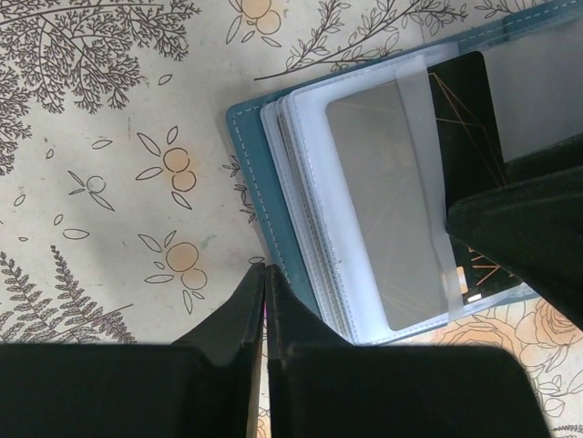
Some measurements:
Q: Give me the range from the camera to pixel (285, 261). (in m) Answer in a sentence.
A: That's 0.147 m.
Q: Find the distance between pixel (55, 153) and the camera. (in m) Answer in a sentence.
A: I'd estimate 0.138 m.
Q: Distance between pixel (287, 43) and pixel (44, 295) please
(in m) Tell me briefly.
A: Roughly 0.132 m.
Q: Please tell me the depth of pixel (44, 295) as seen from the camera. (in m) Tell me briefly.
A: 0.147 m, roughly.
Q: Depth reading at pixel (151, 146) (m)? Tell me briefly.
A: Roughly 0.141 m from the viewpoint.
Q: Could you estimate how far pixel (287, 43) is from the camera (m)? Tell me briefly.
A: Close to 0.138 m.
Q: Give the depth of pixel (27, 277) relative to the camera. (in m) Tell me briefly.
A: Somewhere near 0.145 m.
